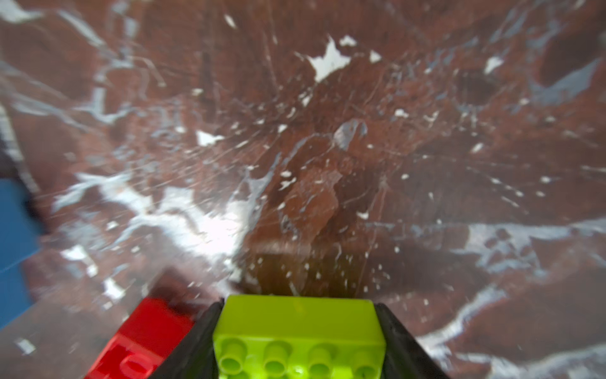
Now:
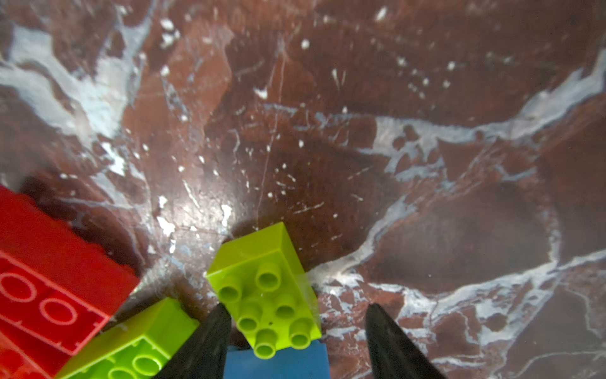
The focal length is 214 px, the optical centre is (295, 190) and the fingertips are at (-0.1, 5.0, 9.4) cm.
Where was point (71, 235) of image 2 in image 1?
[191, 327]
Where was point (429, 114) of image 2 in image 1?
[522, 218]
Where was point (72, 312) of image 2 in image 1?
out of view
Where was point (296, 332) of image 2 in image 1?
out of view
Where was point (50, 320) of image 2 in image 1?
out of view
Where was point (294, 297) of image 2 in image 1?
out of view
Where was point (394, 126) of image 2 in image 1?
[486, 230]
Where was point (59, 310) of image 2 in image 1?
out of view
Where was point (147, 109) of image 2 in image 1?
[264, 233]
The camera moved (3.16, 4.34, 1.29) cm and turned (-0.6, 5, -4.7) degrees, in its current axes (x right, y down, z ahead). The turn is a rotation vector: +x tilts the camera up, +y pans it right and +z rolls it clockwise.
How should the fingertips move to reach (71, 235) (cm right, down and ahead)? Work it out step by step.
In image 1: (191, 327)
Lens distortion: small
Without the rotation = (191, 327) rotated by (0.6, -5, 4.7) degrees = (156, 321)
Shift in y = 321 - 235 = 86 px
Pixels from centre = 321 - 190 = 131 px
Depth = (focal length * move down - pixels from centre * move ahead) / shift = (214 * 4.34 - 131 * 1.29) / 86 = (928.76 - 168.99) / 86 = 759.77 / 86 = 8.8 cm
Right of the camera ~ -9.3 cm
Down from the camera ~ 1.7 cm
From the fingertips = (right, down, depth) - fingertips = (-9.3, 1.7, 8.8) - (-0.1, 5.0, 9.4) = (-9.2, -3.3, -0.6) cm
Is that point where the fingertips would close? no
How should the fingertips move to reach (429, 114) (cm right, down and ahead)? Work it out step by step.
In image 1: (522, 218)
Lens distortion: small
Without the rotation = (522, 218) rotated by (0.6, -5, 4.7) degrees = (483, 230)
Shift in y = 230 - 114 = 116 px
Pixels from centre = 230 - 190 = 40 px
Depth = (focal length * move down - pixels from centre * move ahead) / shift = (214 * 4.34 - 40 * 1.29) / 116 = (928.76 - 51.6) / 116 = 877.16 / 116 = 7.6 cm
Right of the camera ~ 4.8 cm
Down from the camera ~ -2.5 cm
From the fingertips = (right, down, depth) - fingertips = (4.8, -2.5, 7.6) - (-0.1, 5.0, 9.4) = (4.9, -7.5, -1.8) cm
Is that point where the fingertips would close? no
